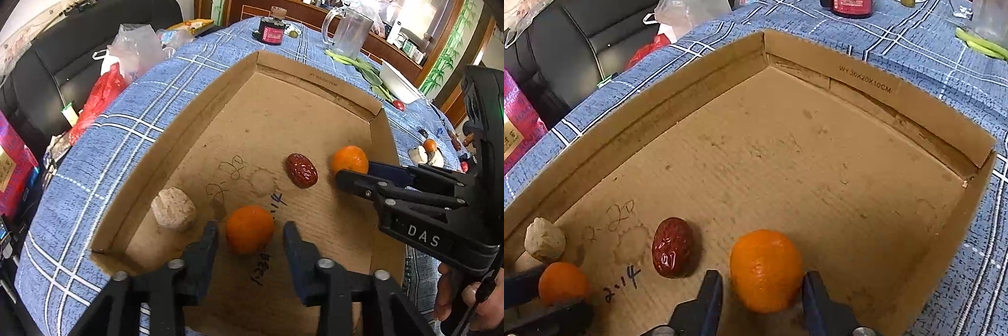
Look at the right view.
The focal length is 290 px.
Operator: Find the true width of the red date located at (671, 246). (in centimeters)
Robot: Around 2.2 cm.
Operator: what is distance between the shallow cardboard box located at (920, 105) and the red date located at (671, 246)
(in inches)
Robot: Around 6.6 in.
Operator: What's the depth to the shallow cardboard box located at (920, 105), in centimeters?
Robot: Around 15.4 cm.
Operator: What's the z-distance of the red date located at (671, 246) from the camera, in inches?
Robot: Around 5.3 in.
